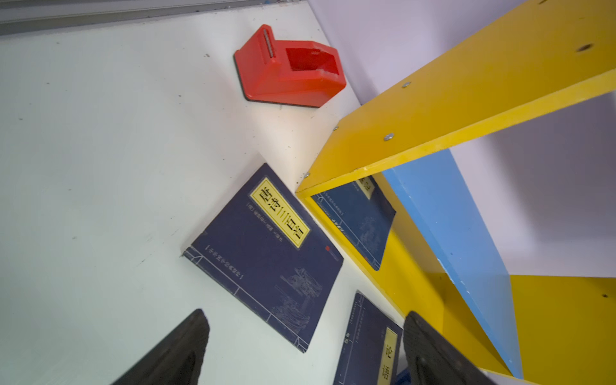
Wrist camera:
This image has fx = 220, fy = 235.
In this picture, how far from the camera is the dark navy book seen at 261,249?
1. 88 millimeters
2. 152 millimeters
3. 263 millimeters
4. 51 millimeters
3
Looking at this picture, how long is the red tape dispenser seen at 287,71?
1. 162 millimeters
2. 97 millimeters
1
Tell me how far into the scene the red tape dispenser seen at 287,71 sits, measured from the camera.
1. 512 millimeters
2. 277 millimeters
2
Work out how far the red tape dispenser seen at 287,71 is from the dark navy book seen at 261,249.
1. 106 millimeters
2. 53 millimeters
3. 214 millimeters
3
